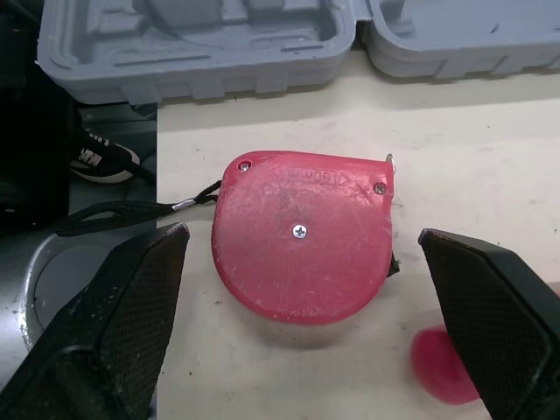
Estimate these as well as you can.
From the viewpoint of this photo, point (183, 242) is 9.7 centimeters away.
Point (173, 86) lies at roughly 12.6 centimeters from the camera.
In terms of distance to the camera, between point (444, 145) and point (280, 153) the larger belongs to point (444, 145).
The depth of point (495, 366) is 6.7 centimeters.
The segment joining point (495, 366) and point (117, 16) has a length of 17.3 centimeters.
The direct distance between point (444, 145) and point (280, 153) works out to 6.8 centimeters.
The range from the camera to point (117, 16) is 14.0 centimeters.
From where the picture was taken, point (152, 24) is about 14.1 centimeters away.
